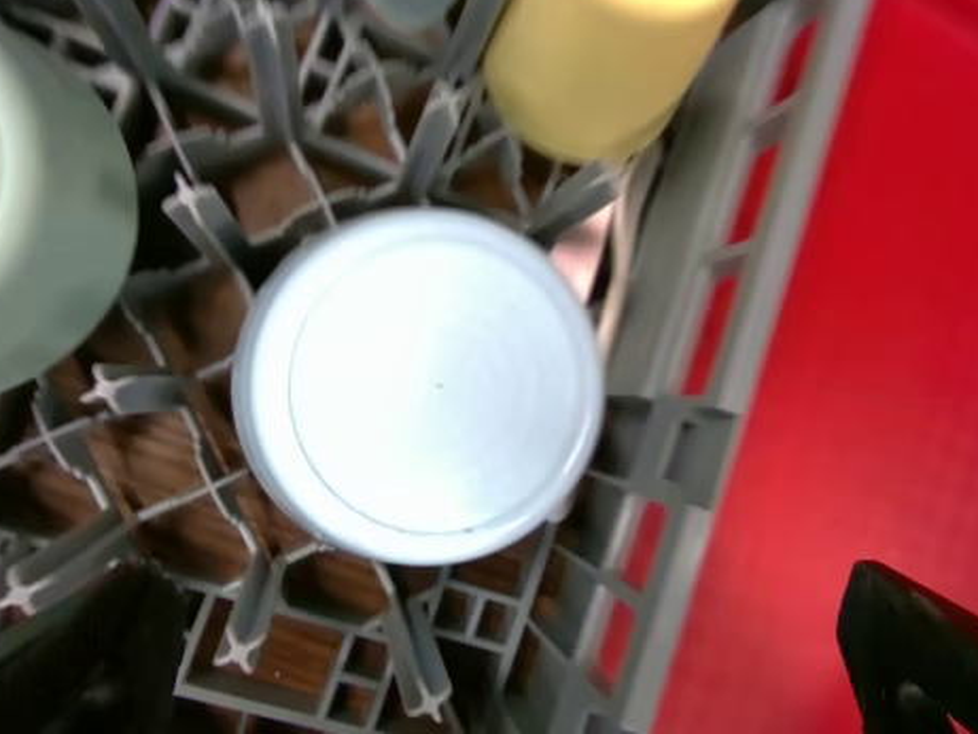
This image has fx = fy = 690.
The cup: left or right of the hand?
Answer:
right
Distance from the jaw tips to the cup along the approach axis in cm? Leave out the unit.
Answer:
14.7
